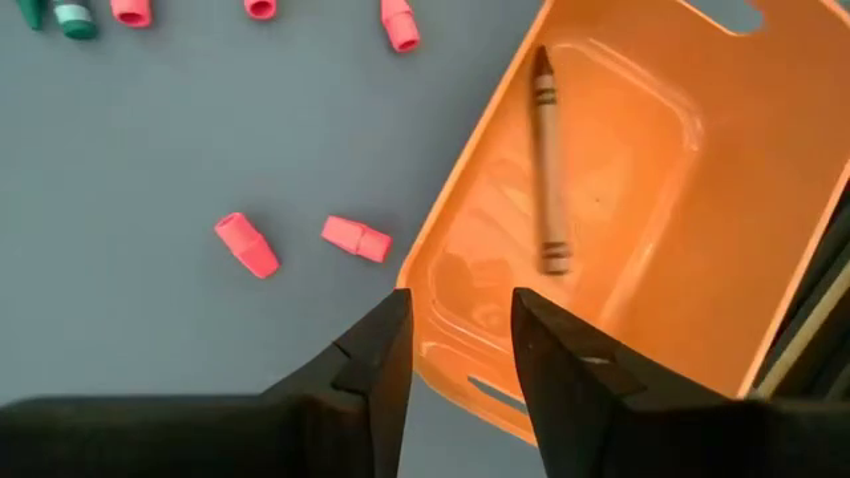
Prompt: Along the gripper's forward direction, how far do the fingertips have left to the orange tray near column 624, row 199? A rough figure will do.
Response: 0.08 metres.

